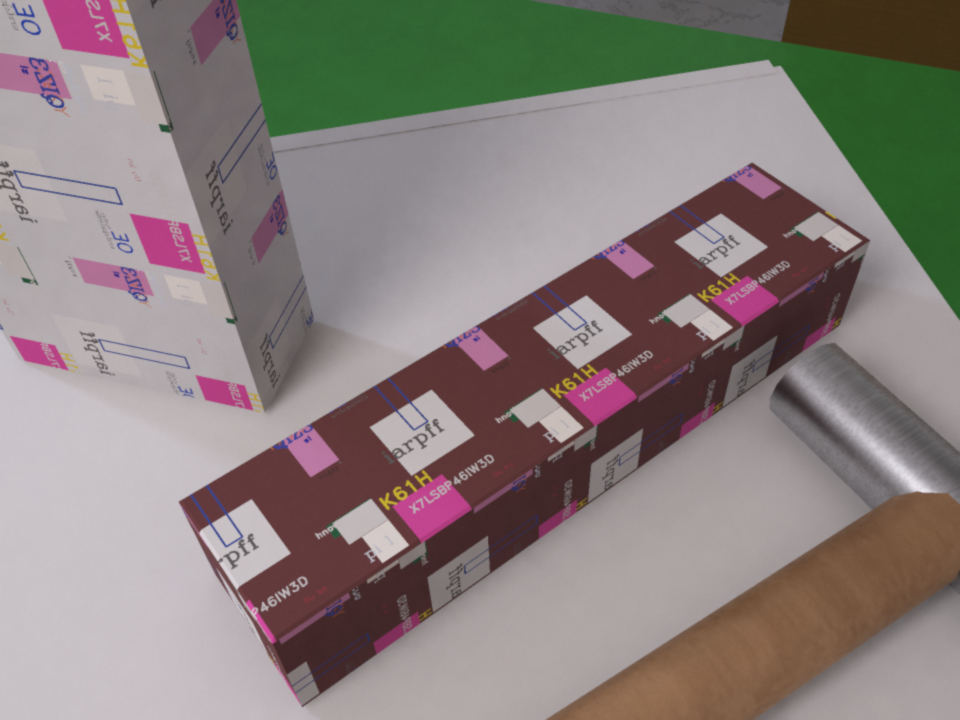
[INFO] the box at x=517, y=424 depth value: 25.1 cm
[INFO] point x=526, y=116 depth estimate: 39.6 cm
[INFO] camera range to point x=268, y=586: 22.5 cm
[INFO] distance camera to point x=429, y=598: 25.3 cm
